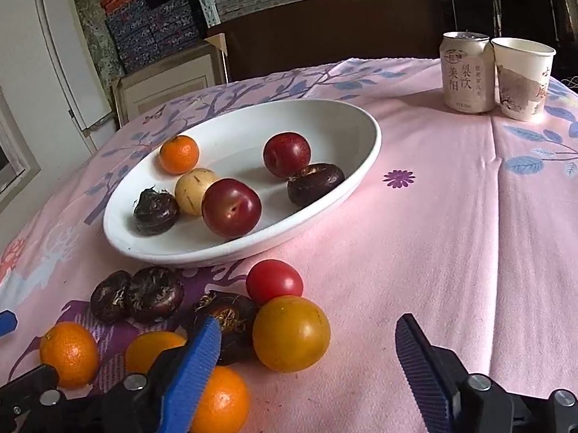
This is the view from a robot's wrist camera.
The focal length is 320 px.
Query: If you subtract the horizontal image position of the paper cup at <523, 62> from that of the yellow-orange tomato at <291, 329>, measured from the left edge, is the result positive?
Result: no
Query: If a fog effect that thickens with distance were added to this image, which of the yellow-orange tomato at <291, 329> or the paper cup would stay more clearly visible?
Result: the yellow-orange tomato
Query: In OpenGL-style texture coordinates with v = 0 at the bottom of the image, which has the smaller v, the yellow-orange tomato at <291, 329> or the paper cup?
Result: the yellow-orange tomato
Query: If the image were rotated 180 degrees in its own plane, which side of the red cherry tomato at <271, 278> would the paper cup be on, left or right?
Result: left
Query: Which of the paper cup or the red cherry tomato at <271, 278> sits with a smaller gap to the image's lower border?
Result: the red cherry tomato
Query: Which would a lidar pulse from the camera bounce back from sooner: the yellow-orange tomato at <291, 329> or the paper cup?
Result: the yellow-orange tomato
